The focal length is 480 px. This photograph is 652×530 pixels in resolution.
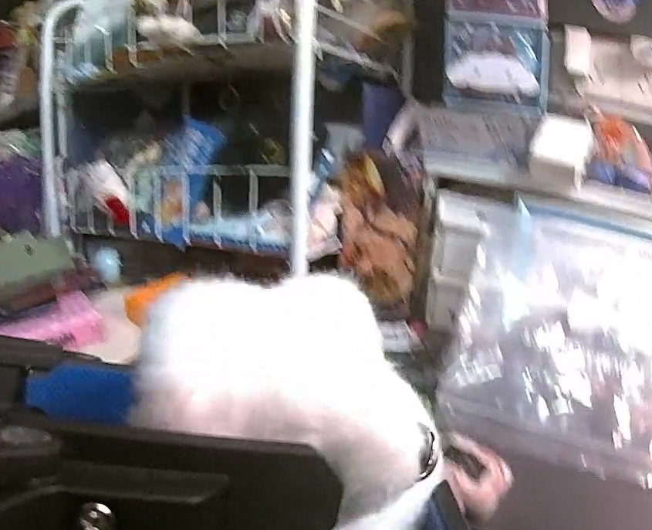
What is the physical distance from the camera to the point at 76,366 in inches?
4.20

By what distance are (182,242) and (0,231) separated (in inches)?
9.84

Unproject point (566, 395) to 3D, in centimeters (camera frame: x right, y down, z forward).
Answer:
(15.5, 7.8, 26.7)

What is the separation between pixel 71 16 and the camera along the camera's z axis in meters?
0.477

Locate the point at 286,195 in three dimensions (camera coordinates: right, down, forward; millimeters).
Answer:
(-33, -60, 403)

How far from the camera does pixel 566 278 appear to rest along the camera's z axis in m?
0.308

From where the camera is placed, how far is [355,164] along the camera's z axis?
0.434 m

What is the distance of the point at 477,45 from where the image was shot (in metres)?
0.373

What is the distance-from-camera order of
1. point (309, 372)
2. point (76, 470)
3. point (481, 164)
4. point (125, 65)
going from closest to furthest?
point (76, 470) < point (309, 372) < point (481, 164) < point (125, 65)

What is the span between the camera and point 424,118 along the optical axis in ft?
1.295

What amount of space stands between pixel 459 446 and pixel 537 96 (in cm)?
29.6

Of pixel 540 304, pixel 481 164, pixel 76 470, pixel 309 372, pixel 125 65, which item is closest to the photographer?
pixel 76 470

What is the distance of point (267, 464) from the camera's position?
0.066 m

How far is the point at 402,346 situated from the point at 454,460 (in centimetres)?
17.0

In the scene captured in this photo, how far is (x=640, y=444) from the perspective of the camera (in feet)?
0.776

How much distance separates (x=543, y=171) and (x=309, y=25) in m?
0.207

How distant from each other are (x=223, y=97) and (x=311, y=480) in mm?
521

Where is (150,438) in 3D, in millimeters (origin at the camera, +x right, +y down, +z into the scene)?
(-25, 23, 60)

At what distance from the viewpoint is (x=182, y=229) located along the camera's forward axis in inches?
17.01

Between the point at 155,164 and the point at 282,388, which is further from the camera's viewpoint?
the point at 155,164

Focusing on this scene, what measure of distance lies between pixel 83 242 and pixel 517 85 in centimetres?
49.1

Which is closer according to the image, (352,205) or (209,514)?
(209,514)

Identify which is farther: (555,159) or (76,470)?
(555,159)
